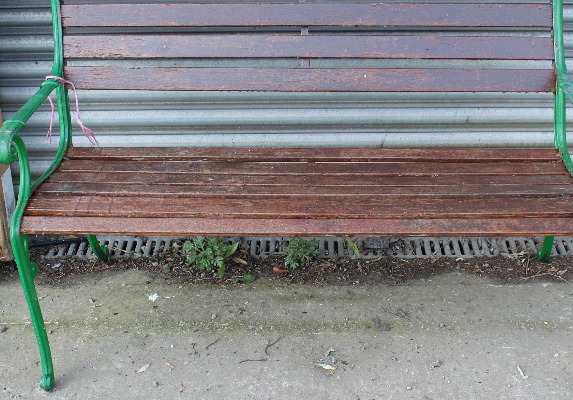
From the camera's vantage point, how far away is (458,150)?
240cm

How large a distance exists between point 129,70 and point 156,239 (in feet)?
3.74

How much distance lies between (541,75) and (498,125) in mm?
784

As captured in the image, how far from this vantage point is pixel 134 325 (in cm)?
249

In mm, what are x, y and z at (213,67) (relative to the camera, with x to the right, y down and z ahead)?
(-365, -659, 2473)

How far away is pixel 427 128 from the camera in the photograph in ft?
10.3

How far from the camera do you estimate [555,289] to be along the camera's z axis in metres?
2.67

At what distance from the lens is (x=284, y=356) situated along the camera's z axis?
228 centimetres

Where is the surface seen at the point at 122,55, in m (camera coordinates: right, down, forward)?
(-0.81, -0.72, 2.47)

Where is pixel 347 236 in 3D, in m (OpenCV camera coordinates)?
(0.25, 0.15, 2.01)

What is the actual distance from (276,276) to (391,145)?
3.71 feet

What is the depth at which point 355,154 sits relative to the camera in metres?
2.38

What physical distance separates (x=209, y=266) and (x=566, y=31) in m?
2.55

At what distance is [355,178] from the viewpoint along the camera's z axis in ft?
7.21

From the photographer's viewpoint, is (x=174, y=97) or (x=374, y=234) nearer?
(x=374, y=234)

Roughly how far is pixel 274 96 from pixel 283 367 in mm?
1619

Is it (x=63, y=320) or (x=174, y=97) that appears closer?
(x=63, y=320)

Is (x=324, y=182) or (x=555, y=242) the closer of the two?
(x=324, y=182)

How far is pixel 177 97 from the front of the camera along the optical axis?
308 centimetres

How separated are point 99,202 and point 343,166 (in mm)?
1079

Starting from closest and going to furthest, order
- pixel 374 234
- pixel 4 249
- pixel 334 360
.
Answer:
pixel 374 234, pixel 334 360, pixel 4 249

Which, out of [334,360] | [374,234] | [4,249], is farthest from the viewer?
[4,249]

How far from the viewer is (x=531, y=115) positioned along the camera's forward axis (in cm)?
311
